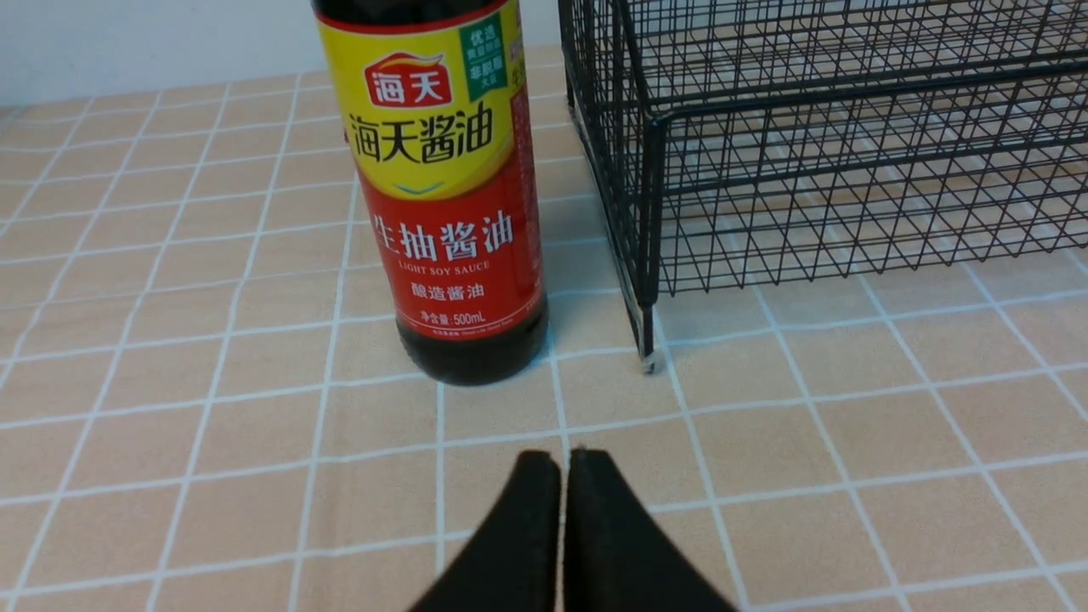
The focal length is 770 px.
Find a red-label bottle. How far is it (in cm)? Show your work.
Position in the image: (442, 195)
Endpoints: (364, 195), (534, 179)
Apparent span = sqrt((534 - 364)^2 + (195 - 179)^2) = 171 px
True span ≈ 6.1 cm
Depth = focal length * true span / apparent span = 770 * 6.1 / 171 = 27.5 cm
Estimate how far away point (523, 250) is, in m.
0.298
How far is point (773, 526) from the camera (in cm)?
27.4
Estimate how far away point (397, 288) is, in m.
0.306
